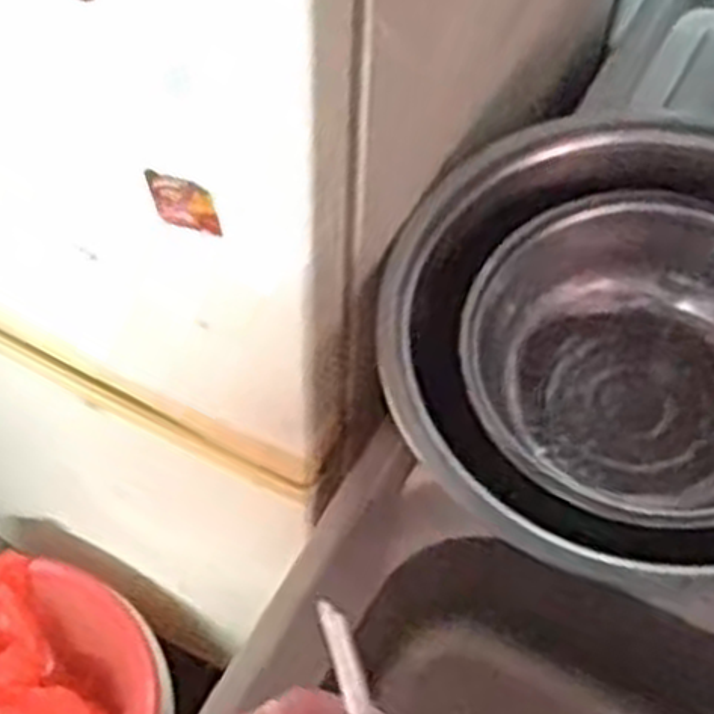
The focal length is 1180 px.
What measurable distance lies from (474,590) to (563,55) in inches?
17.53

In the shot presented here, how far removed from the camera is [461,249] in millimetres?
802

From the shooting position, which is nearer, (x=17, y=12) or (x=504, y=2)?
(x=17, y=12)

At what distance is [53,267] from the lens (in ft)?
2.76

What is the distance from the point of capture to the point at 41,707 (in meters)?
1.18

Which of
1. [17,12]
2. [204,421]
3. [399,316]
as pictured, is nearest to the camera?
[17,12]

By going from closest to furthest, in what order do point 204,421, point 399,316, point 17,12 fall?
point 17,12
point 399,316
point 204,421

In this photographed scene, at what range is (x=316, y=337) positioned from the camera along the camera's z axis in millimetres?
735

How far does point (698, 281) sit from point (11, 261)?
0.49 metres

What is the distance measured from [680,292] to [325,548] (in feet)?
0.96

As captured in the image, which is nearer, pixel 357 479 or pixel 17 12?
pixel 17 12

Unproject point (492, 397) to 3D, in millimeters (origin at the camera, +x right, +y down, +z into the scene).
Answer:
(88, 28, 780)

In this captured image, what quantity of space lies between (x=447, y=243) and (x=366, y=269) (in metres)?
0.07

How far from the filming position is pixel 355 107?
625 mm

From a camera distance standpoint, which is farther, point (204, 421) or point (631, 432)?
point (204, 421)

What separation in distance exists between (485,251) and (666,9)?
1.307 ft

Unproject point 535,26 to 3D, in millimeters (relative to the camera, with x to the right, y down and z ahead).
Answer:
(127, -238, 904)

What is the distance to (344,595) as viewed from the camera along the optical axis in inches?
30.72

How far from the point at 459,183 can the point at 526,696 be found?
382mm

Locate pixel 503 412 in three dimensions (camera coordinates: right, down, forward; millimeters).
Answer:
(94, 37, 776)

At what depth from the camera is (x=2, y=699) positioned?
116.8 centimetres

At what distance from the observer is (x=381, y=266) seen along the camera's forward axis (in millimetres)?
771

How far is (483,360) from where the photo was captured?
800mm
